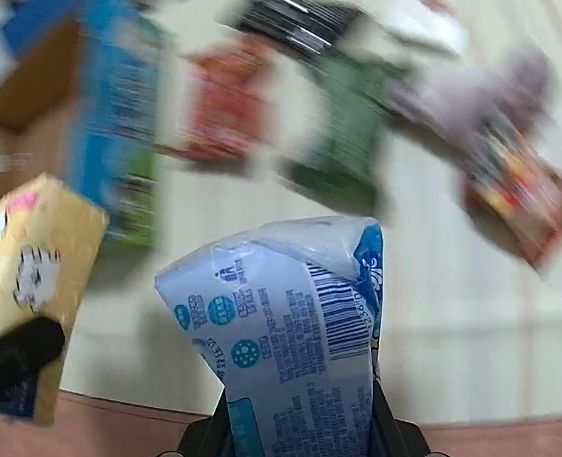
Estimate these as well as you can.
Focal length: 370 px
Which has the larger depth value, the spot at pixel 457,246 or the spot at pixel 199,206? spot at pixel 199,206
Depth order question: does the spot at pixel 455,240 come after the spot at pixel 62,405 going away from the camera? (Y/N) N.
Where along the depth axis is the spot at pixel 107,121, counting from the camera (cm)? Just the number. 24.9
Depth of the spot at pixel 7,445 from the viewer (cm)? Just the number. 36.8
